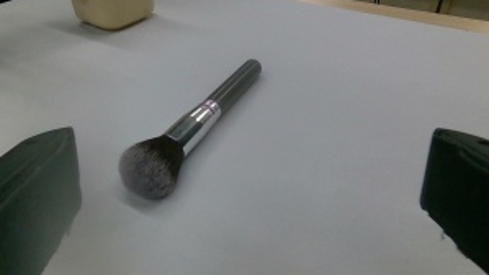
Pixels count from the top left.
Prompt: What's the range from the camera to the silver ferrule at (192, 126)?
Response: around 9.3 inches

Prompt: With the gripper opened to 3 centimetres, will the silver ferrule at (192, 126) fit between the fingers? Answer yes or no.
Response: yes

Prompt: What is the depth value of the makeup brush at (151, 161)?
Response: around 7.8 inches

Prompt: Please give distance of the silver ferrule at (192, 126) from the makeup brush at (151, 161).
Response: around 1.8 inches

